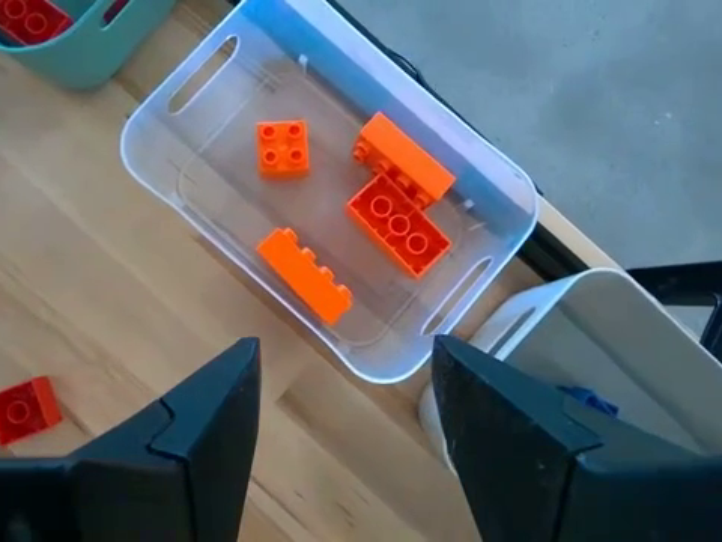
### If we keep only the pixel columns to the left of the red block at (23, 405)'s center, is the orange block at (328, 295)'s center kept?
No.

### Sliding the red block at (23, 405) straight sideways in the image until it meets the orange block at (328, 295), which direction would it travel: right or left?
Right.

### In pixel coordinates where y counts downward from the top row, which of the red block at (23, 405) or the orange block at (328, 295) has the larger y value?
The red block.

